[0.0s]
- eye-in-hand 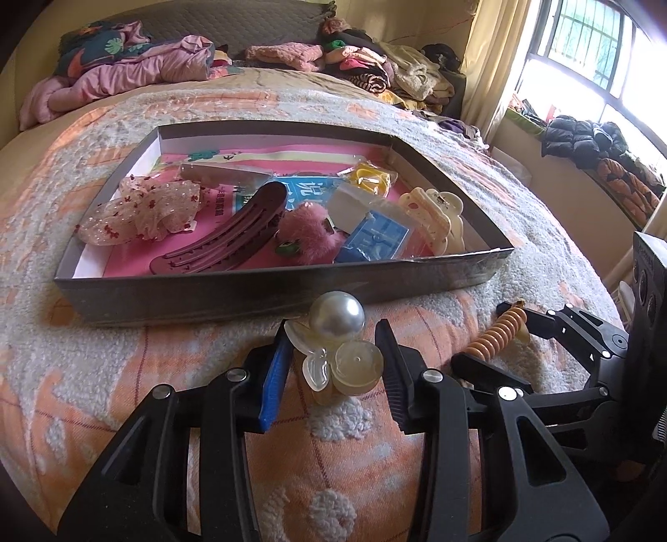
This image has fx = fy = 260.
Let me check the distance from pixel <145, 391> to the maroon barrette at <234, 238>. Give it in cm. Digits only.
10.2
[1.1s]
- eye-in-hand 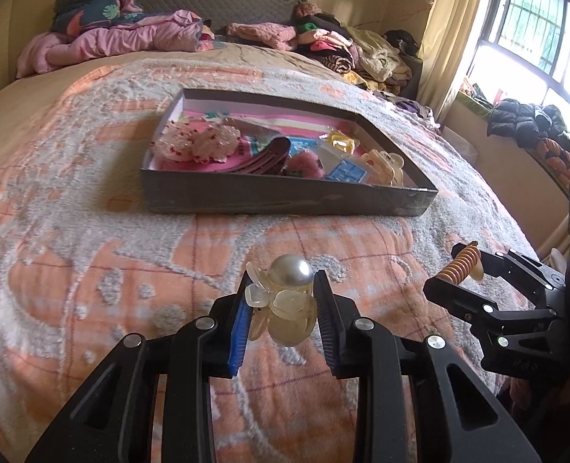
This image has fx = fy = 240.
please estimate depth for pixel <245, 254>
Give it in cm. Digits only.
16.7
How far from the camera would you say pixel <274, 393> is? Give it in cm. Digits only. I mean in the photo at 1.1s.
11.2
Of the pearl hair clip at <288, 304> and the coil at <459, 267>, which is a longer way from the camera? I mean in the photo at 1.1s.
coil
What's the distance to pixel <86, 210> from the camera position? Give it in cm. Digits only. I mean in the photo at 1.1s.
15.0
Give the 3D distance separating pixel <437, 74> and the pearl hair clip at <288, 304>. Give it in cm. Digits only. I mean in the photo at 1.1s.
199.9
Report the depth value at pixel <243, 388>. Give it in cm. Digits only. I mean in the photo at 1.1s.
11.0
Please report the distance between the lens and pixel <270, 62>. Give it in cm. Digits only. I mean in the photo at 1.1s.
82.7
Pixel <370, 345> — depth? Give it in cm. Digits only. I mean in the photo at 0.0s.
9.8
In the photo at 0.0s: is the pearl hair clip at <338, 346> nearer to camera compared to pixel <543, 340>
yes
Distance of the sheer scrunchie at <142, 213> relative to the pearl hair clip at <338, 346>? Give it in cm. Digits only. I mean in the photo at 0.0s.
12.4
